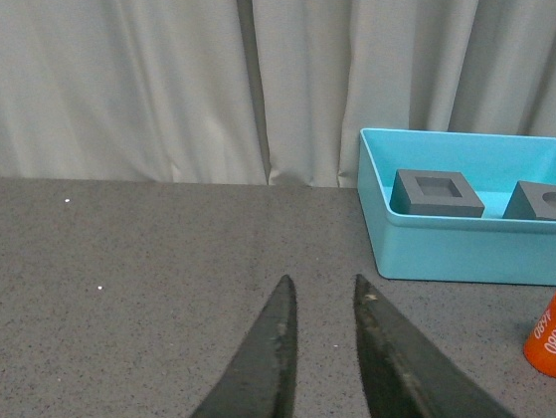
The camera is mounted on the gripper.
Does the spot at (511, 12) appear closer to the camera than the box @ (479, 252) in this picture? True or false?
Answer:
false
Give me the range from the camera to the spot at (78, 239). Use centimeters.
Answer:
53.7cm
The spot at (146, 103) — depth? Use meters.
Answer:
0.609m
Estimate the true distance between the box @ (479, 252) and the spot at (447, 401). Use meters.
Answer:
0.442m
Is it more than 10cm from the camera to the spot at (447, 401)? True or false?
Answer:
false
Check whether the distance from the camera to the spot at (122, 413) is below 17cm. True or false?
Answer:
false
